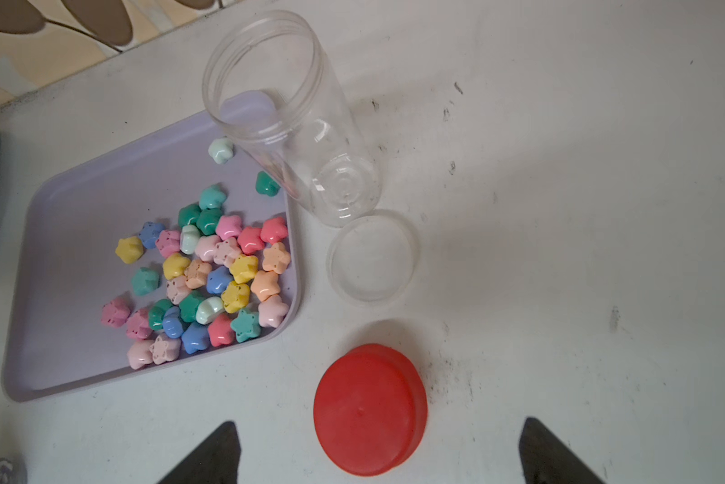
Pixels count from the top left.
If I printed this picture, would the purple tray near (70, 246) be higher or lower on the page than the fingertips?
Higher
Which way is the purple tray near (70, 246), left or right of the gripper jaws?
left
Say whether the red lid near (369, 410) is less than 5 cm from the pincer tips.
No
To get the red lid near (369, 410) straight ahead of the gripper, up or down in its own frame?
down
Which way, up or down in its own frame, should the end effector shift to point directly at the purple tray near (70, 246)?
down
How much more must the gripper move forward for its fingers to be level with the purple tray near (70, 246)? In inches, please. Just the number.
9.1
